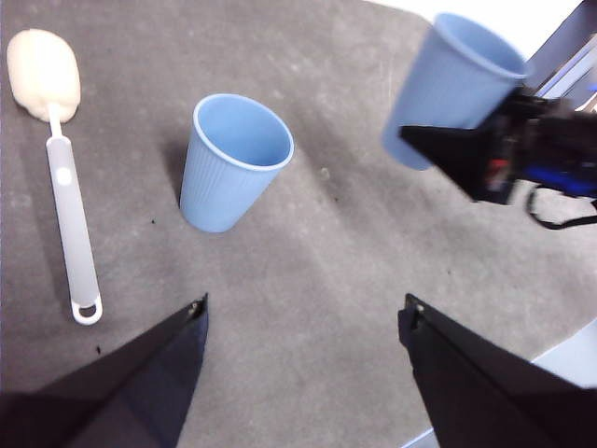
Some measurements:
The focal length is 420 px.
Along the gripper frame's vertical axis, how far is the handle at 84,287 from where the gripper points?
7.7cm down
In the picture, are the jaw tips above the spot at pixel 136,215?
no
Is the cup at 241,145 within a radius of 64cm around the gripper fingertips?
yes
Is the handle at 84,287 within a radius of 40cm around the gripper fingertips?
yes
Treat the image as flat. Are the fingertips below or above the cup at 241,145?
below
